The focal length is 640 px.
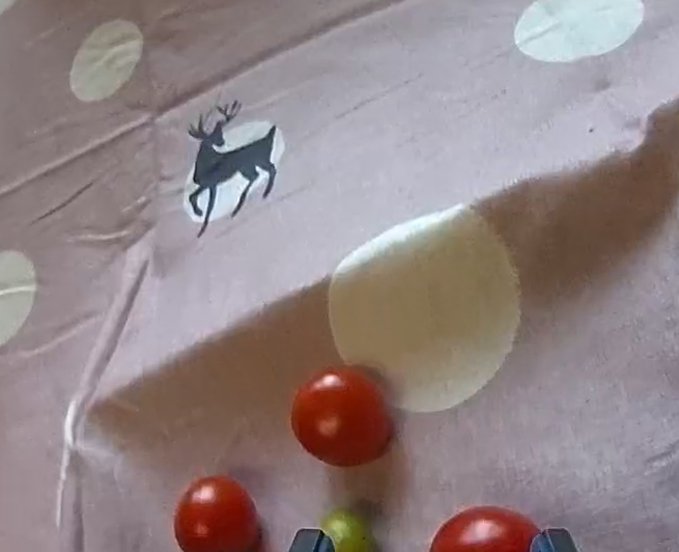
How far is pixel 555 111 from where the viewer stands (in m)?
0.249

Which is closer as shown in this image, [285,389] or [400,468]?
[400,468]

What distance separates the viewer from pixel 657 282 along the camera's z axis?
0.549 feet

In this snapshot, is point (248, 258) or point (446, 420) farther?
point (248, 258)

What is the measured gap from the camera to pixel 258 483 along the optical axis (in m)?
0.221

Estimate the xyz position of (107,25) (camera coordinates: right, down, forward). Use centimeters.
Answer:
(-18.0, -19.5, 44.3)

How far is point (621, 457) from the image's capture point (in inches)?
5.95

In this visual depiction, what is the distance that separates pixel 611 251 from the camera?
0.182 meters

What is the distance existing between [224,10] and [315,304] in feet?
0.914

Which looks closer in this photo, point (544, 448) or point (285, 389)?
point (544, 448)

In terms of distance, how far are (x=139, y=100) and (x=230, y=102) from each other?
8.1cm

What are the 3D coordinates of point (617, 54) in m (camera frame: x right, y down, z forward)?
(0.117, -0.102, 0.251)

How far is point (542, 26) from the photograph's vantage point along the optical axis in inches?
11.37

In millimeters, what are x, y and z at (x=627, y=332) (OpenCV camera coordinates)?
(81, 14, 168)

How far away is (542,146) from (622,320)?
0.086 meters

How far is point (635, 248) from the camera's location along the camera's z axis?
178 millimetres

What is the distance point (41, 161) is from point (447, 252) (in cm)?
34.7

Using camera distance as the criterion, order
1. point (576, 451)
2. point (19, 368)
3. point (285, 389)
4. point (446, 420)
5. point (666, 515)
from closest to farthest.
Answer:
point (666, 515) < point (576, 451) < point (446, 420) < point (285, 389) < point (19, 368)

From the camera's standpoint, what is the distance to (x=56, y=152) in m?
0.427

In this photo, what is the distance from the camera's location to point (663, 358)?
0.510 feet

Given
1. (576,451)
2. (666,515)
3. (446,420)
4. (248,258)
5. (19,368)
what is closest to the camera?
(666,515)

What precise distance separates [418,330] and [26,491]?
241 millimetres

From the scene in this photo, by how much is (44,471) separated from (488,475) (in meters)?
0.246
